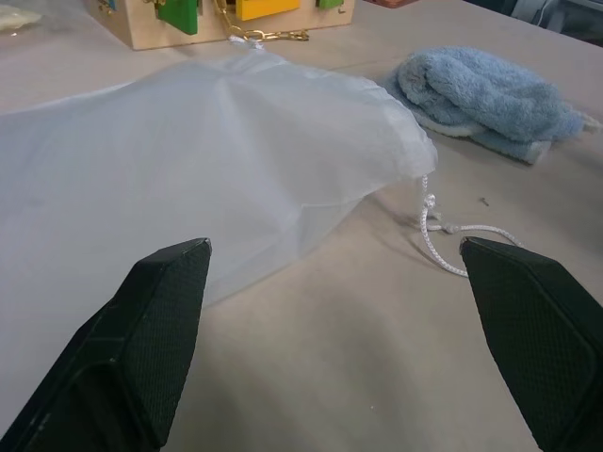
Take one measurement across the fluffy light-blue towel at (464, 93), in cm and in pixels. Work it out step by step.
Physical span: about 14.7 cm
Edge pixels: (397, 68), (575, 134)
Span in pixels = sqrt((575 - 397)^2 + (134 - 68)^2) = 190 px
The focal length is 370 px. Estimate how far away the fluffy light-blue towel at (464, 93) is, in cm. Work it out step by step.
Distance from the camera = focal length * physical span / span in pixels = 370 * 14.7 / 190 = 28.6 cm
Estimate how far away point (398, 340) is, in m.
0.147
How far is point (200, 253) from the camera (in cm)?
9.5
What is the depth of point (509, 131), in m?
0.272
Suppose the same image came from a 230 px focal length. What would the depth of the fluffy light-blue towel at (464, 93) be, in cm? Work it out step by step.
Distance from the camera = focal length * physical span / span in pixels = 230 * 14.7 / 190 = 17.8 cm
